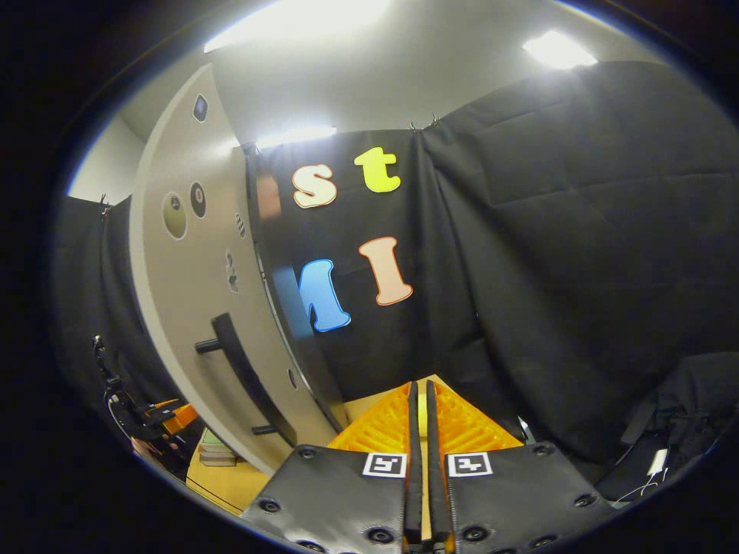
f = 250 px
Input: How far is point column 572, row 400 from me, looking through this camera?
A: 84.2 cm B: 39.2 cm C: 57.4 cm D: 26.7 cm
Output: C
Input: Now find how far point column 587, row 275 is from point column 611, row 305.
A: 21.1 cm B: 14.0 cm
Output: B
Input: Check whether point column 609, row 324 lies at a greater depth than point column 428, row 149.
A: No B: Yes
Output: A
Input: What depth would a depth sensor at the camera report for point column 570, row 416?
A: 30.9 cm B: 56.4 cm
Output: B
